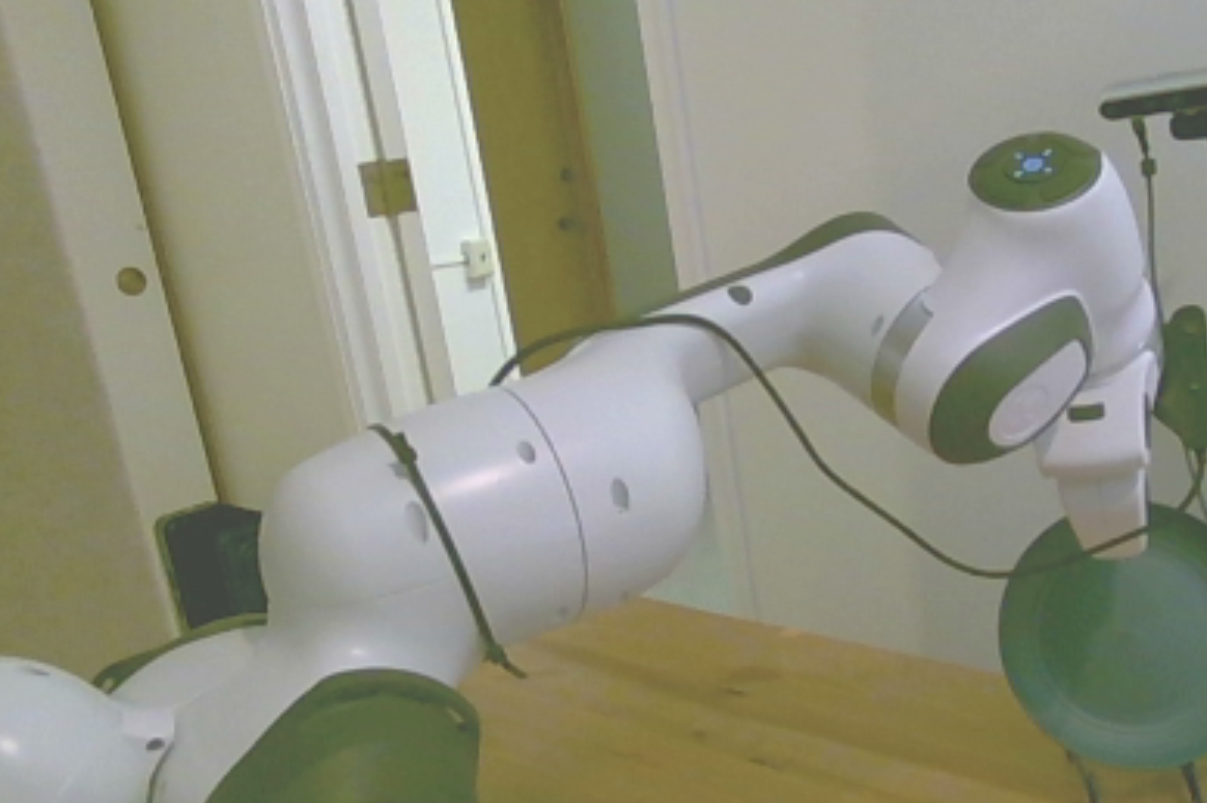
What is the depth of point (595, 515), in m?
0.49
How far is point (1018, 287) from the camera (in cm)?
61.9
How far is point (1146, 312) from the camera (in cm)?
69.1
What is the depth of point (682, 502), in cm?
51.6
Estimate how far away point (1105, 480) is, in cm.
71.3
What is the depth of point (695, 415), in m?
0.54
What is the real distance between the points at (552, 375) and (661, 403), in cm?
4.9
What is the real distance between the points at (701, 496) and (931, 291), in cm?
18.8
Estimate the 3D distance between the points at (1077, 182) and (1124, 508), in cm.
20.9
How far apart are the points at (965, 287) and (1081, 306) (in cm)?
6.3
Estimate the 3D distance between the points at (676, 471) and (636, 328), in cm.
11.4
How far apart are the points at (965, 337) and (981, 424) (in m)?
0.05
